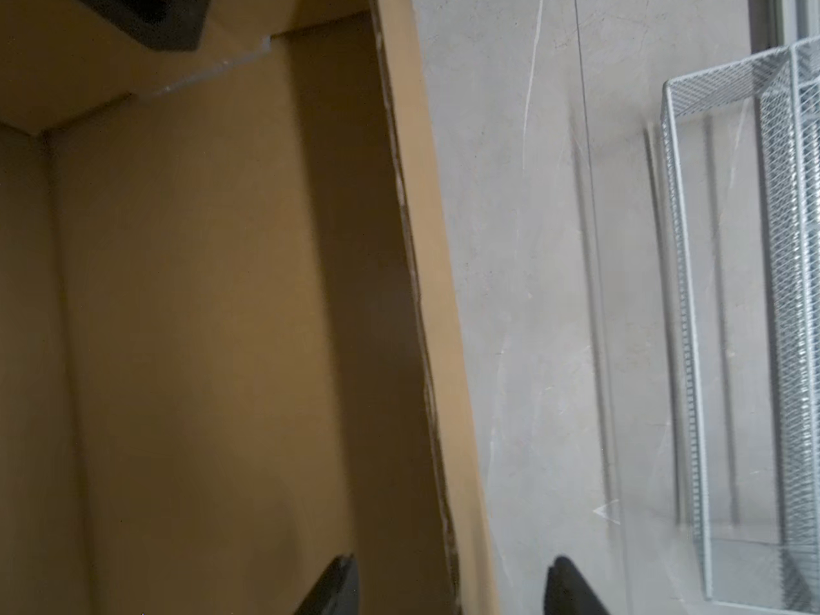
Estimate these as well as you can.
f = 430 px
> Operator check: the box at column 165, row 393 left or right of TCP?
left
